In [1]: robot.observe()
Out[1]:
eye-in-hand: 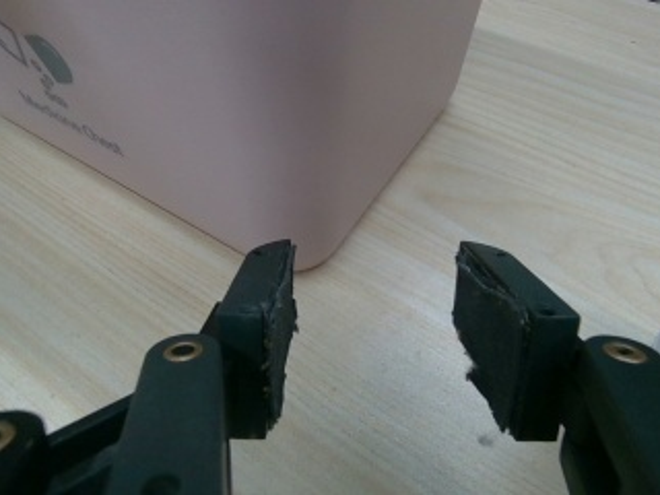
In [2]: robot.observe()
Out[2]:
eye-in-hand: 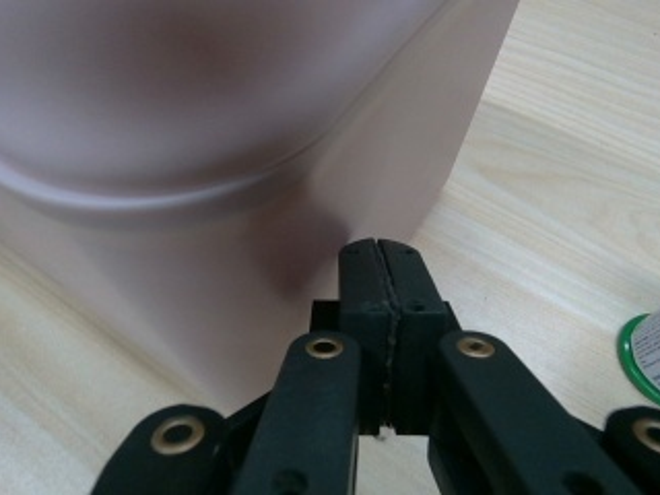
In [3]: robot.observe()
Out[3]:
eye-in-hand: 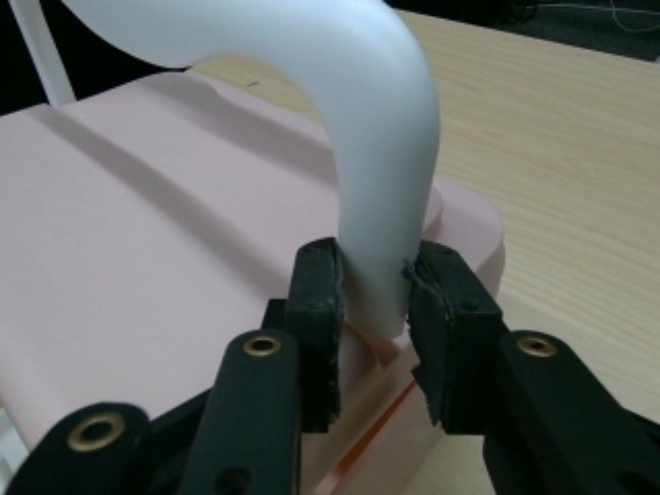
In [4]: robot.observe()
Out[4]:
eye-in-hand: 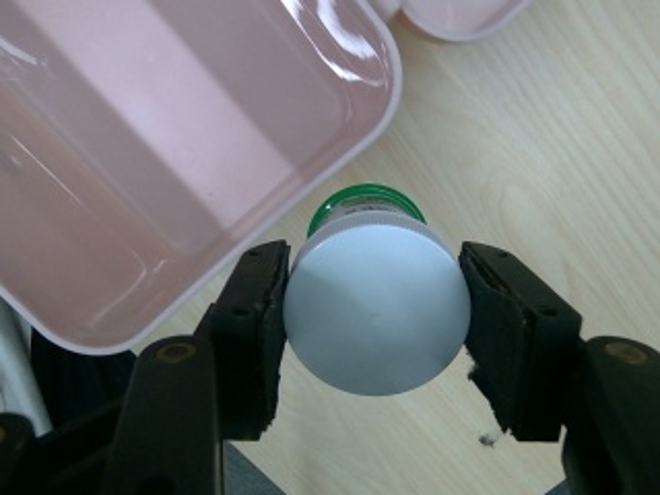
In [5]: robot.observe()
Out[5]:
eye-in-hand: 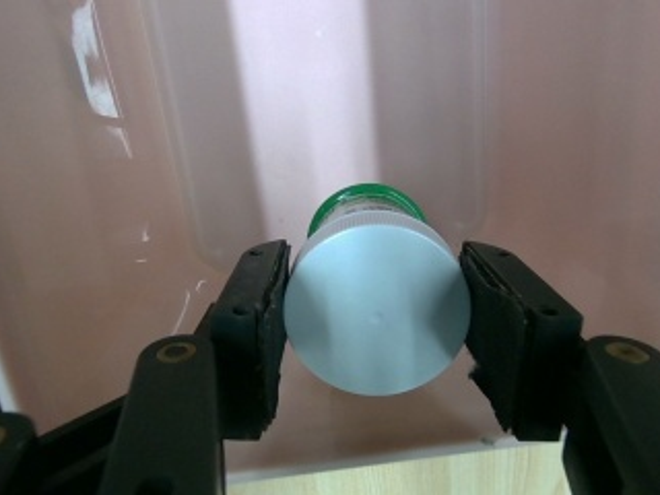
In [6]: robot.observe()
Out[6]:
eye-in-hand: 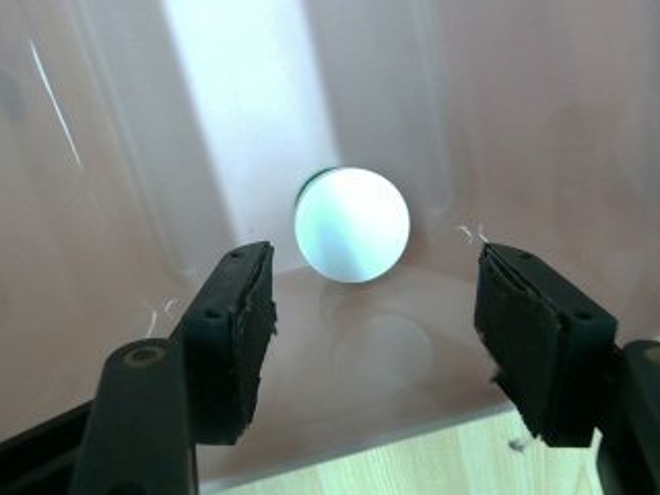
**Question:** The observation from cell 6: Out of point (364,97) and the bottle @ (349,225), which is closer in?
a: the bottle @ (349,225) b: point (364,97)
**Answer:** a

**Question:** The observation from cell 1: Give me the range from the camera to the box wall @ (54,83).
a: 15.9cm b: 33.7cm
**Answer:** a

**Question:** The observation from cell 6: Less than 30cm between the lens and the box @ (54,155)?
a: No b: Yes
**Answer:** b

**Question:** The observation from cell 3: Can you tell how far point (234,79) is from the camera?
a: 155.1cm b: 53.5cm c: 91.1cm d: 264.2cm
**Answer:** b

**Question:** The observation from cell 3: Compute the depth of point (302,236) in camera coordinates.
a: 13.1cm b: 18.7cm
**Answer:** a

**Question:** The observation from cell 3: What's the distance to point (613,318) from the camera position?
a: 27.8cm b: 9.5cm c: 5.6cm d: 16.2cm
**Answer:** a

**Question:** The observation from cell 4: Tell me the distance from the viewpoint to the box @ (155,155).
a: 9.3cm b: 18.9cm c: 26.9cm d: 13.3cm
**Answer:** c

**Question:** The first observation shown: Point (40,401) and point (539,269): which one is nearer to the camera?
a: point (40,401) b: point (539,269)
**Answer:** a

